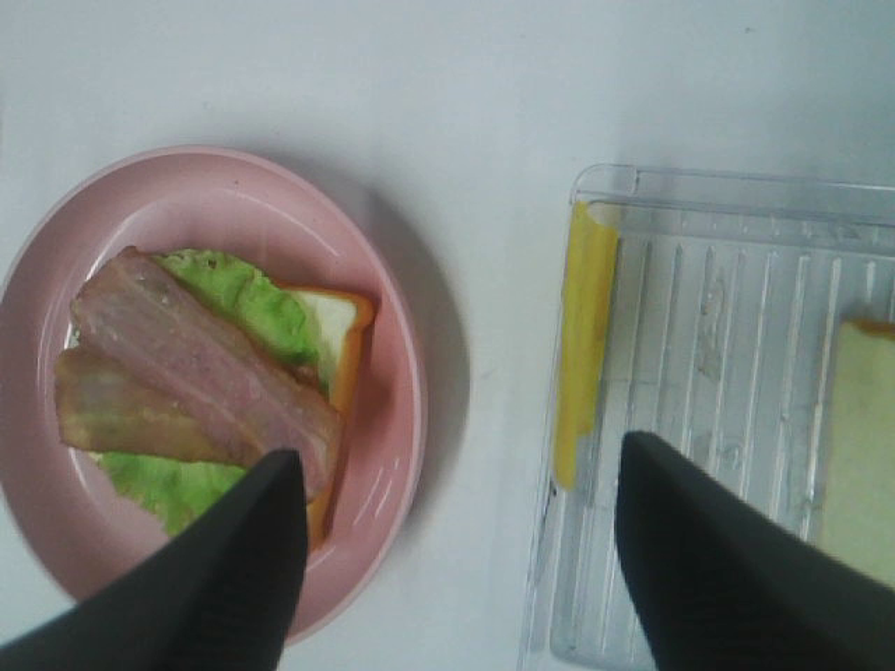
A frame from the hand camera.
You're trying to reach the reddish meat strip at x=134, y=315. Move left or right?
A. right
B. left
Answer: B
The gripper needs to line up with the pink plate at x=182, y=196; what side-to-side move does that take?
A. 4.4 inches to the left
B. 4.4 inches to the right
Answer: A
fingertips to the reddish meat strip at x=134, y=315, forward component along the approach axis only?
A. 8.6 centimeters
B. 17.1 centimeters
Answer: B
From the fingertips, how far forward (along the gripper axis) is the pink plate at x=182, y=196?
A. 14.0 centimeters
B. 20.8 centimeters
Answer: B
